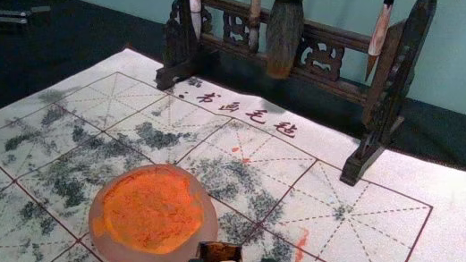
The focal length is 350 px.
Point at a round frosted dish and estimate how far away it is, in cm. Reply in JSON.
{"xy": [151, 215], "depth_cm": 25.9}
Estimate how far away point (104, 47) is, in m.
0.521
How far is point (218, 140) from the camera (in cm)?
34.1
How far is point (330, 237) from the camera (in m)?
0.249
